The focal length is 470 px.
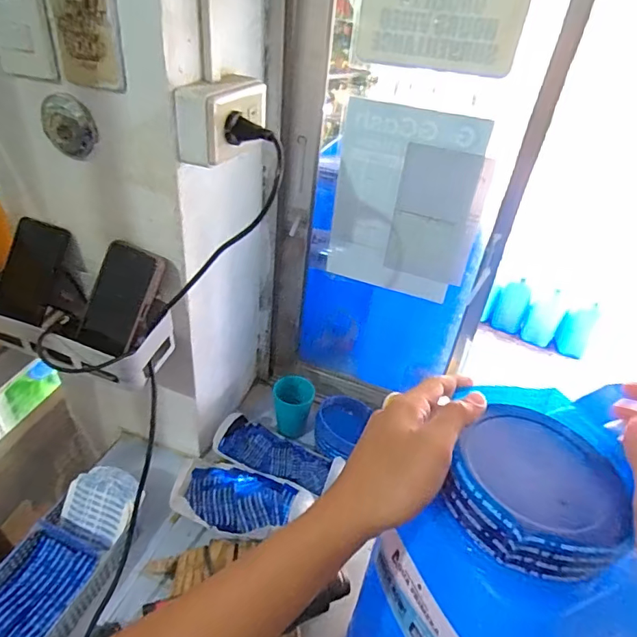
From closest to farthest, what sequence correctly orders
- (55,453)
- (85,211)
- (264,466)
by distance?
(85,211) → (264,466) → (55,453)

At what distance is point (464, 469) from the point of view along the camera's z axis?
1.023ft

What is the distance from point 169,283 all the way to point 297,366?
0.41 meters

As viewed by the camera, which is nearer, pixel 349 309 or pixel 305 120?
pixel 305 120

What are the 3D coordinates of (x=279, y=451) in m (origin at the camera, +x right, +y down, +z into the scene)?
(-0.066, 0.223, 0.796)

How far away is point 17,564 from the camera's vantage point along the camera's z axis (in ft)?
2.00

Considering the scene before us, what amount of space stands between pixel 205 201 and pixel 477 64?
37.7 centimetres

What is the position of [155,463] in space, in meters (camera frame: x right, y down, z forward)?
(-0.269, 0.238, 0.769)

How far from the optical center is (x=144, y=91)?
464 millimetres

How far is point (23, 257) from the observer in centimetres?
61.3

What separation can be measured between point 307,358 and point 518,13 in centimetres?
64.2

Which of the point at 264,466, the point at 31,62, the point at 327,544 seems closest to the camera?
the point at 327,544

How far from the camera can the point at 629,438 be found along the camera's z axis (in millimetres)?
302

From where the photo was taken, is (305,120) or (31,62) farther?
(305,120)

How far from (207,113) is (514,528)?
0.44 m

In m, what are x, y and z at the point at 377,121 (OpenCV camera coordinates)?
(0.082, -0.278, 0.653)

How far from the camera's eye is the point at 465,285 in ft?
2.41

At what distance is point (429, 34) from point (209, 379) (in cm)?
57.1

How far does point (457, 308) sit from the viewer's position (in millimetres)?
761

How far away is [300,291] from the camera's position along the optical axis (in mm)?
852

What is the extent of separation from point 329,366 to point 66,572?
0.54 metres

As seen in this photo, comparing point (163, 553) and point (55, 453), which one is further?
point (55, 453)

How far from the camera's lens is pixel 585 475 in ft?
1.12
